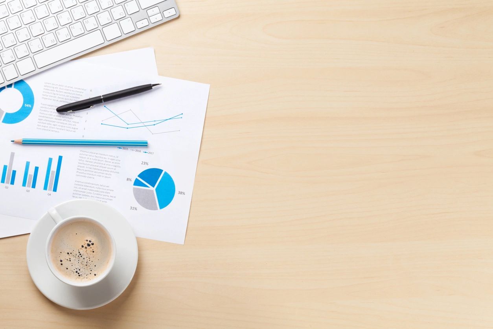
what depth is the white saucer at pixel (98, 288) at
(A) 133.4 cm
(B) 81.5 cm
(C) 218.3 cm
B

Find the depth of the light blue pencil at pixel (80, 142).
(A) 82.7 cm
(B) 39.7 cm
A

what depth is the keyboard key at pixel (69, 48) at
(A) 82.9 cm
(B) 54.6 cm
A

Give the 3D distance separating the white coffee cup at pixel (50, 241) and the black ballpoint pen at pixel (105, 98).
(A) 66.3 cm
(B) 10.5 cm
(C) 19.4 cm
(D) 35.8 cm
C

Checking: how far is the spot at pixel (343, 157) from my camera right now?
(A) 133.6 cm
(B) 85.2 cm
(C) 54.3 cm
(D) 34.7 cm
B

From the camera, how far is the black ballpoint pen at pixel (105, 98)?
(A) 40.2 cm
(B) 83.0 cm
B

